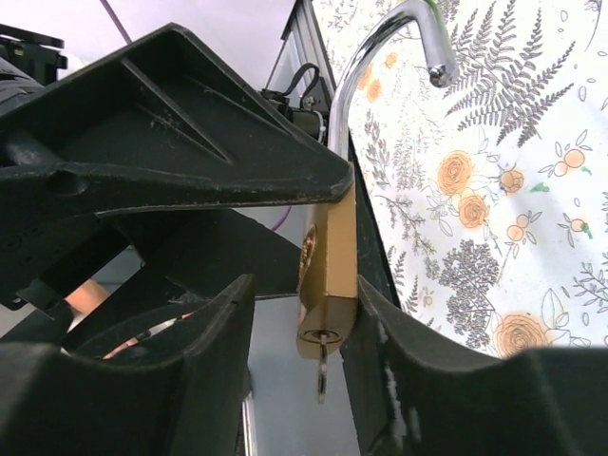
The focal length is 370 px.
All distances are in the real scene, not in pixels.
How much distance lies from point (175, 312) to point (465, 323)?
23.5cm

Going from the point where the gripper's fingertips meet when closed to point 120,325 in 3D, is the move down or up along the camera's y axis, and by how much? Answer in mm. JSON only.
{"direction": "down", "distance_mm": 22}

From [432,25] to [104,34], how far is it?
2.340 feet

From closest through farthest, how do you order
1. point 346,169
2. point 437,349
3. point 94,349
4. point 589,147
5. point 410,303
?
point 437,349 < point 346,169 < point 94,349 < point 589,147 < point 410,303

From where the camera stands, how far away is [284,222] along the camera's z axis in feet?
2.182

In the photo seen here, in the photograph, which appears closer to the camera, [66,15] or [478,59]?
[478,59]

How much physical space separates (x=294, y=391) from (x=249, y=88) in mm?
547

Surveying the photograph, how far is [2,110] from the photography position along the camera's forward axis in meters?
0.097

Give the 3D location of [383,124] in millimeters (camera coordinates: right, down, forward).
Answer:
(89, -121, 422)

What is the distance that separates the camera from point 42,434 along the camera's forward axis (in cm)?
3.2

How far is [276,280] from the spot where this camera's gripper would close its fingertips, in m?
0.026

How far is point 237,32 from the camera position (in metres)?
0.720

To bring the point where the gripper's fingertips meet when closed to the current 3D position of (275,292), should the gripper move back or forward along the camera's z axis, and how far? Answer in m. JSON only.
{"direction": "forward", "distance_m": 0.020}

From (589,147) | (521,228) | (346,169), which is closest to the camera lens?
(346,169)

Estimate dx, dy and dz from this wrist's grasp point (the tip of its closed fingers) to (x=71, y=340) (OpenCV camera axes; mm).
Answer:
(-99, 28, 11)

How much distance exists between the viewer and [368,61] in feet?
0.504

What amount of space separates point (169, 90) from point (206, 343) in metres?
0.091

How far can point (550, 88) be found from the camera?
253 millimetres

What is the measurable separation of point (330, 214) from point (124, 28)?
73.0 centimetres

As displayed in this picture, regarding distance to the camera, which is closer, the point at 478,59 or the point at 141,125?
the point at 141,125

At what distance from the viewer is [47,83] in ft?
1.350

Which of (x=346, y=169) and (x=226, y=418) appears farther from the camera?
(x=346, y=169)

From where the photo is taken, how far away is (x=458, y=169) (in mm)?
320

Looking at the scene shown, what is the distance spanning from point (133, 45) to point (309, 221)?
0.263 ft

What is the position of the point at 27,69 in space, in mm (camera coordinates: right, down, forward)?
(-298, -175, 397)

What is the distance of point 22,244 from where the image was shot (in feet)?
0.410

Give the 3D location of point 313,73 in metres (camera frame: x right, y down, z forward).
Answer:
(0.014, -0.254, 0.597)
